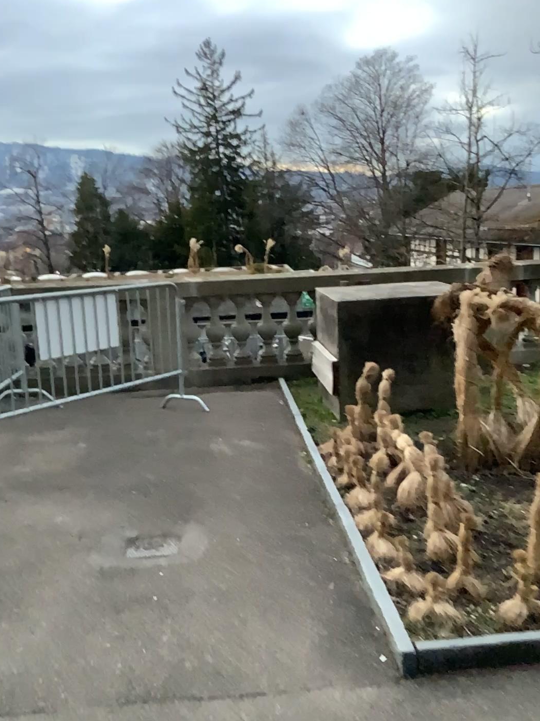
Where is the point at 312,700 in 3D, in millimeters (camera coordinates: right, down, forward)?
(139, 1111, 2649)

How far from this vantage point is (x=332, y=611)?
10.8ft

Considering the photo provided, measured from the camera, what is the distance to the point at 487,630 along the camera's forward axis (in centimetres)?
288

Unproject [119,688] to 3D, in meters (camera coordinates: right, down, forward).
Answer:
(-0.51, 1.11, 2.77)

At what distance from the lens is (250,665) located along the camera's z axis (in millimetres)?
2895

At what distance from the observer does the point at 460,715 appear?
8.22 feet

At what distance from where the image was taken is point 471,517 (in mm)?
3848

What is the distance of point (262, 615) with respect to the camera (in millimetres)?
3289

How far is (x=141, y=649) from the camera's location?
303 centimetres

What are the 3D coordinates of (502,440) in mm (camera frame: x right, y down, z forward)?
(1365, 468, 4782)

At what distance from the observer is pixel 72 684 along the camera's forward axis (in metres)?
2.80

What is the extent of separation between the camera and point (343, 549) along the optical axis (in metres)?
3.92
